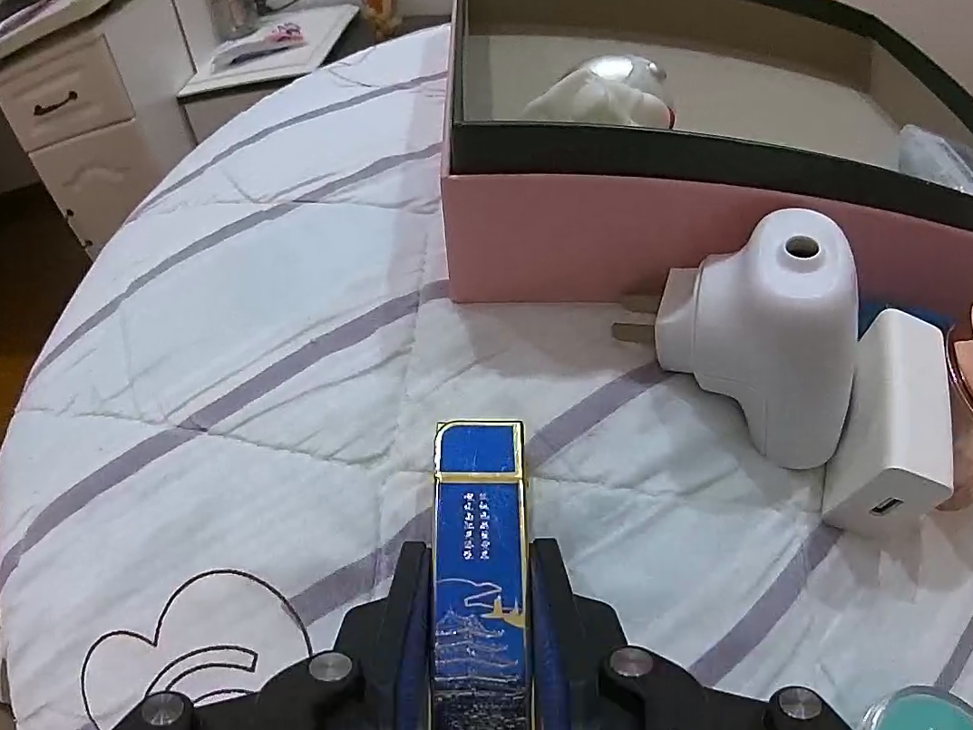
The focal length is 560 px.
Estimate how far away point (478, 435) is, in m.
0.121
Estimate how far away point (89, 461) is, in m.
0.134
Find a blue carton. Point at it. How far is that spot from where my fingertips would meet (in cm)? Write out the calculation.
Where the fingertips would meet: at (472, 560), depth ~ 13.1 cm
Blue carton: at (483, 724), depth ~ 9.1 cm
Ahead = object depth - fingertip depth = 9.1 - 13.1 = -4.0 cm
Right of the fingertips ~ 0.2 cm
Down from the fingertips ~ 2.1 cm
Total distance = sqrt(ahead**2 + right**2 + down**2) = sqrt((-4.0)**2 + 0.2**2 + 2.1**2) = 4.5 cm
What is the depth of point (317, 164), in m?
0.201
